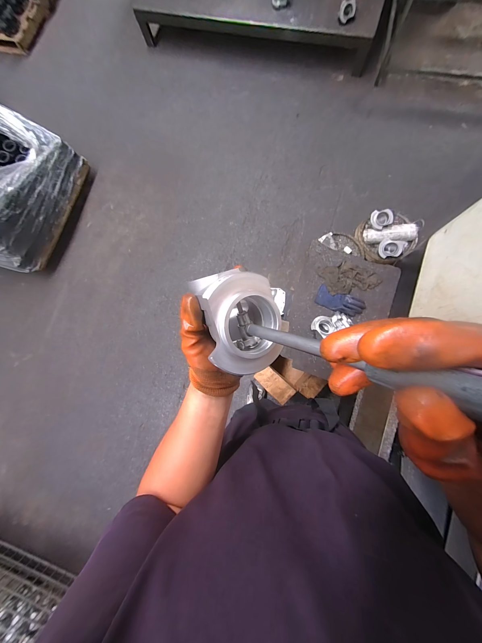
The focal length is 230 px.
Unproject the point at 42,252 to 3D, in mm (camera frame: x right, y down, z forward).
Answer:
(-1663, -579, 1947)

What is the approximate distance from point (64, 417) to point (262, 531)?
2202 mm

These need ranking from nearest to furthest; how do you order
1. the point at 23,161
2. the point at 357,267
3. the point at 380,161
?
the point at 357,267 < the point at 23,161 < the point at 380,161

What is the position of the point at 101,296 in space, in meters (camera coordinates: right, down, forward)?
(-1.127, -0.200, 1.876)

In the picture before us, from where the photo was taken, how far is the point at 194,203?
208.6 centimetres

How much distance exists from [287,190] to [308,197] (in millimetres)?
194

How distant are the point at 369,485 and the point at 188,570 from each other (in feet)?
0.780

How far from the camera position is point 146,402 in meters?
1.768

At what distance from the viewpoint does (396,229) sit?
4.599 ft

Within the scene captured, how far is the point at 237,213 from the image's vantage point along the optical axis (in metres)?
1.963

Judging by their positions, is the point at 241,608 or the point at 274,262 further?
the point at 274,262

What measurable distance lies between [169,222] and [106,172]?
82.0 cm

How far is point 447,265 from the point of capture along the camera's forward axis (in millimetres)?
836

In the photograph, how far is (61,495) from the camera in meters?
1.707

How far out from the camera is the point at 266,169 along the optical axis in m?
2.057

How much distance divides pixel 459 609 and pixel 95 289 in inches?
87.16

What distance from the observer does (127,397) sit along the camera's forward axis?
5.770ft

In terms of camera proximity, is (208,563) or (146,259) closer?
(208,563)

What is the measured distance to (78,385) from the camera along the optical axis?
6.056 ft

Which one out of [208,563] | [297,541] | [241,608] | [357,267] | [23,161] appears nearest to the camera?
[241,608]

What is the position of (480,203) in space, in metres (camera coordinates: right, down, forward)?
(0.817, -0.401, 0.791)

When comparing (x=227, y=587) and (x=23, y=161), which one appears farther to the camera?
(x=23, y=161)

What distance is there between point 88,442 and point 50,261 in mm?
1541
